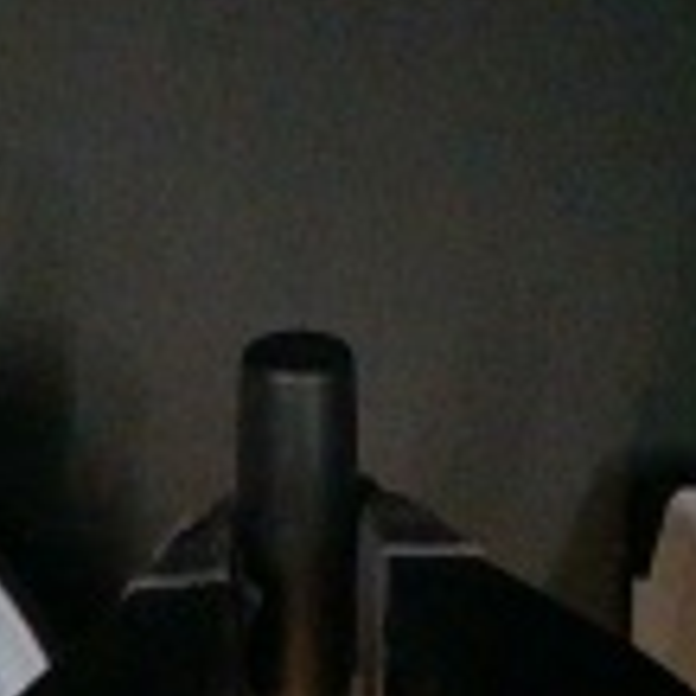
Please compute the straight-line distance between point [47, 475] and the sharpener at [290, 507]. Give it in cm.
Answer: Roughly 14.3 centimetres in a straight line.
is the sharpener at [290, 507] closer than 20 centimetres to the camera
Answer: Yep
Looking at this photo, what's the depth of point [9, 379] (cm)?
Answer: Roughly 24.2 centimetres from the viewpoint.
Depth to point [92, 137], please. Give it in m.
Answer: 0.244 metres.
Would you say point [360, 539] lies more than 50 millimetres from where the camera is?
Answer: Yep
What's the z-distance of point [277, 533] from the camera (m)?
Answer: Point [277, 533] sits about 0.119 metres away.
